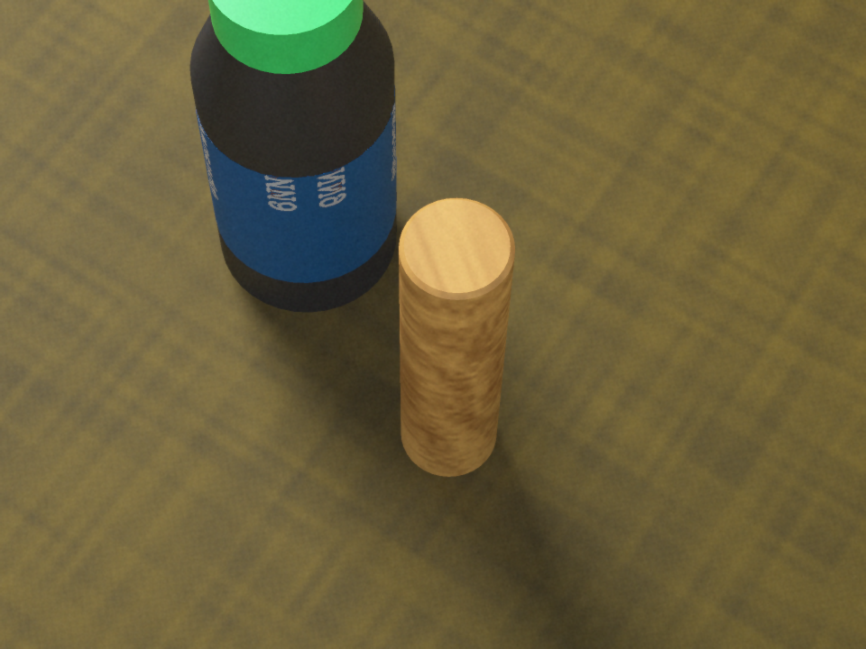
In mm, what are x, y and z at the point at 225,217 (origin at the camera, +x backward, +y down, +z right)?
(-427, -24, -46)

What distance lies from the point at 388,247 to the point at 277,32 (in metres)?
0.096

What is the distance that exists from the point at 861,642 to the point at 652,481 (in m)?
0.057

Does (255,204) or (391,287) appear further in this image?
(391,287)

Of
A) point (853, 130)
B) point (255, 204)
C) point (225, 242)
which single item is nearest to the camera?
point (255, 204)

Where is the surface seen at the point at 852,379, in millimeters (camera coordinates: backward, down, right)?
(-444, 13, 97)

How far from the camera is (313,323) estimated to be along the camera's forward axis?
1.475 ft

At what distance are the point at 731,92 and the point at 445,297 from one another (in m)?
0.154

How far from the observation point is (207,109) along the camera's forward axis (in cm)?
39.0

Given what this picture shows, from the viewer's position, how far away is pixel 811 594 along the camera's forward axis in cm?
42.1

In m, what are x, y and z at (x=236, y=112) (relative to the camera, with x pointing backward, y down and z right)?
(-0.384, -0.042, -0.039)

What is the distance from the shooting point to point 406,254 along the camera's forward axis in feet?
1.172

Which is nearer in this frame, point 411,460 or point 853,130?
point 411,460

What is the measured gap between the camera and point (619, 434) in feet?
1.436

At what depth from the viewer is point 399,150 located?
0.471m

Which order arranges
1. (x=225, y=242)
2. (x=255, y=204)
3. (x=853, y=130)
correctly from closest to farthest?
1. (x=255, y=204)
2. (x=225, y=242)
3. (x=853, y=130)

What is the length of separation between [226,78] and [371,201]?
5.2cm

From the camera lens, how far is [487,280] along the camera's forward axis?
355mm

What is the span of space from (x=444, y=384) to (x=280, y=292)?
70mm

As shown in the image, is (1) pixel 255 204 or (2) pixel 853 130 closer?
(1) pixel 255 204

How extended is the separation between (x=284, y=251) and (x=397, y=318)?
0.038m

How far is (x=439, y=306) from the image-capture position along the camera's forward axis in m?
0.358

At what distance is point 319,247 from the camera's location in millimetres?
423
